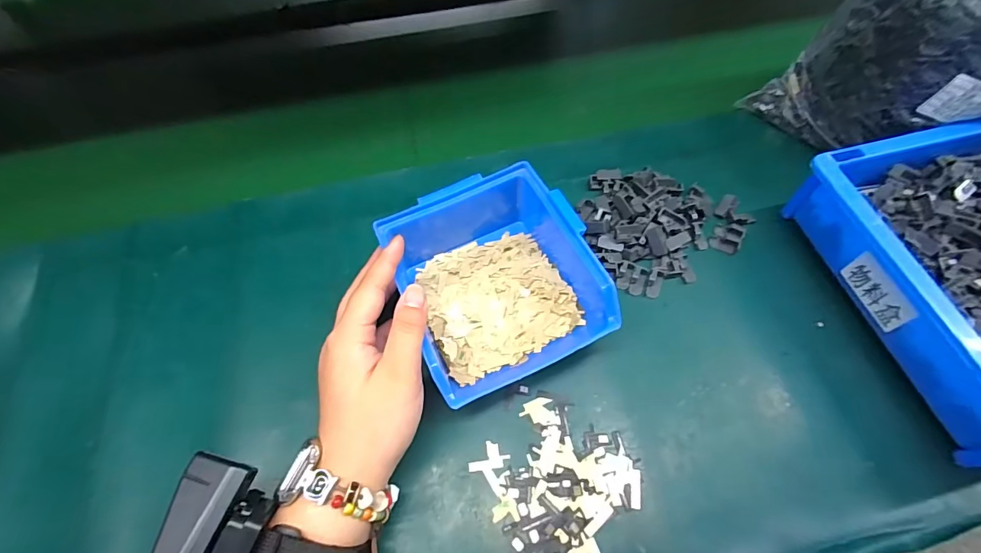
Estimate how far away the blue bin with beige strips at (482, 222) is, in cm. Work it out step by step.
Edges: (454, 184), (540, 370)
Physical size ≈ 14.7 cm
Apparent size = √((540 - 454)² + (370 - 184)²) = 205 px
Focal length ≈ 430 px
Distance from the camera = focal length × physical size / apparent size = 430 × 14.7 / 205 = 30.8 cm
